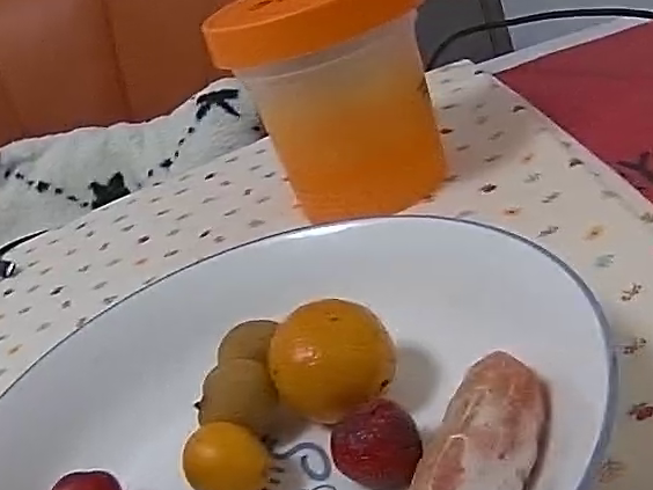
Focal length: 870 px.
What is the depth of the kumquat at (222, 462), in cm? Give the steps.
Real size ≈ 2.7 cm
Endpoints: (182, 462), (273, 462)
Apparent size = 273 - 182 = 91 px
Depth = focal length · real size / apparent size = 870 · 2.7 / 91 = 25.8 cm
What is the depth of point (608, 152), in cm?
38.3
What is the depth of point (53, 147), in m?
0.864
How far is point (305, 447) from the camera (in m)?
0.265
